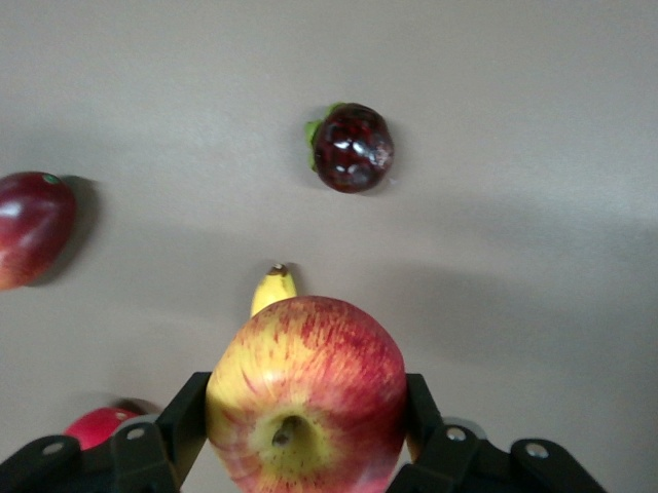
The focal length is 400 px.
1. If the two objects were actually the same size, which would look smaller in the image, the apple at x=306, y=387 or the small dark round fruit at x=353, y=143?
the small dark round fruit
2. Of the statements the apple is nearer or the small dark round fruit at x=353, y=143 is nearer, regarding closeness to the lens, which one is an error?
the small dark round fruit is nearer
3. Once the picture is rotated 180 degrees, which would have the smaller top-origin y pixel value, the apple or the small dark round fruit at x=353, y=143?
the apple
